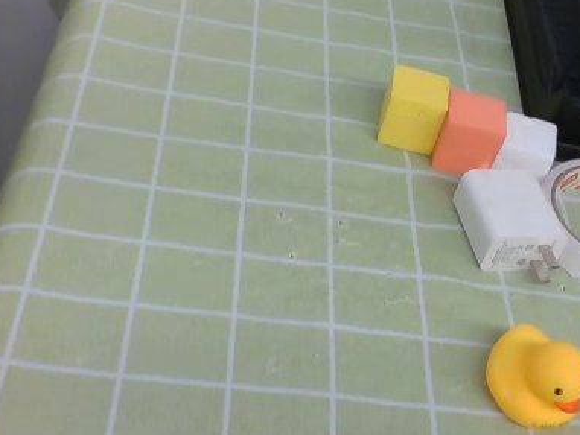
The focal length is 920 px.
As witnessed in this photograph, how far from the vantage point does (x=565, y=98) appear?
1.835 ft

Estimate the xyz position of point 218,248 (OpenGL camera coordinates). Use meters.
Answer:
(-0.036, -0.016, -0.469)

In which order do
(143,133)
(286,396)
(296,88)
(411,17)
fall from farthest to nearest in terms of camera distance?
(411,17)
(296,88)
(143,133)
(286,396)

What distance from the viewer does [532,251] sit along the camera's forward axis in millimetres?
488

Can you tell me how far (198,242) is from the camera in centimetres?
46.9

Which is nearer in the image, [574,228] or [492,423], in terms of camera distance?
[492,423]

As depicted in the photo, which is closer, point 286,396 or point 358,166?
point 286,396

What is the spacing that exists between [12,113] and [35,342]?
532mm

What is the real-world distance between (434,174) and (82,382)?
9.59 inches

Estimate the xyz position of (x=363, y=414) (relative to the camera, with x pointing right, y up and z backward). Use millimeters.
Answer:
(33, -90, -416)

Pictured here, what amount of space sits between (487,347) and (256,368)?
0.120 m

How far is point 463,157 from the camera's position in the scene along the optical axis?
538mm

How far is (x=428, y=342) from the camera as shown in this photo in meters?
0.451

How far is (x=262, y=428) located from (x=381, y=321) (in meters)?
0.088

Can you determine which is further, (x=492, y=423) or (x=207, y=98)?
(x=207, y=98)

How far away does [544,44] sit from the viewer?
609 millimetres

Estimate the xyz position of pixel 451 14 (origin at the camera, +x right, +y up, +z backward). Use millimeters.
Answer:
(117, 148, -667)

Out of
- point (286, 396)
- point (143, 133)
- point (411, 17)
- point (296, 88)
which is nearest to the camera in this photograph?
point (286, 396)

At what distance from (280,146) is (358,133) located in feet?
0.172

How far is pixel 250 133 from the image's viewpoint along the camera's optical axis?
535mm

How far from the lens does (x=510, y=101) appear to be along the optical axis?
60.8 centimetres

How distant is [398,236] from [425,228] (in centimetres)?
1.9

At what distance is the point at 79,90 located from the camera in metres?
0.533
